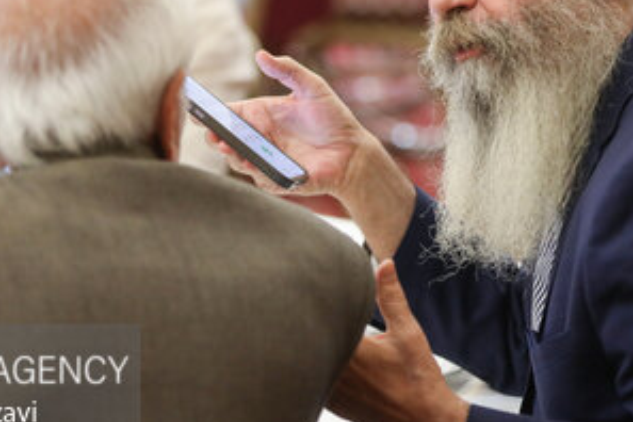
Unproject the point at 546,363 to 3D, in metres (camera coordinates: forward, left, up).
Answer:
(3.77, -0.24, -0.16)

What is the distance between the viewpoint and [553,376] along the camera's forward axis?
3.76m

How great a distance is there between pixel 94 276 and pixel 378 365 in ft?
1.85

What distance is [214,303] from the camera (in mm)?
3088

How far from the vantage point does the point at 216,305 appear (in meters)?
3.09

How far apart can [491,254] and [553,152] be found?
10.2 inches

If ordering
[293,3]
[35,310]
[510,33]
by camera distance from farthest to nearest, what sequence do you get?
[293,3] → [510,33] → [35,310]

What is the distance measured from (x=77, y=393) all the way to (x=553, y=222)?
113cm

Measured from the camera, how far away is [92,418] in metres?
3.04

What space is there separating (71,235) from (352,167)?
1.26 meters

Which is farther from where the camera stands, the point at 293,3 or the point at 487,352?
the point at 293,3

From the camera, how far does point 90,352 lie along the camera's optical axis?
9.87 ft

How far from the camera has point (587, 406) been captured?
3.74 meters

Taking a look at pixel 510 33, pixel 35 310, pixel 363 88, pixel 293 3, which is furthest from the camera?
pixel 363 88

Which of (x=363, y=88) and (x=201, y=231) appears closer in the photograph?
(x=201, y=231)

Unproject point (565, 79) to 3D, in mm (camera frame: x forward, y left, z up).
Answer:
(3989, -276, 145)

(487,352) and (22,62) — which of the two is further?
(487,352)

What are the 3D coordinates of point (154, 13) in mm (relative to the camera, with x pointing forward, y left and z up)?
(3252, 146, 178)

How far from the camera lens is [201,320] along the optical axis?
3076mm

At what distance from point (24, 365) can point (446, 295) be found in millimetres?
1356

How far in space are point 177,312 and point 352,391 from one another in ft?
1.74

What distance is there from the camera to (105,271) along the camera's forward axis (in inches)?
120

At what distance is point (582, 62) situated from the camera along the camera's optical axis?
3.97 m
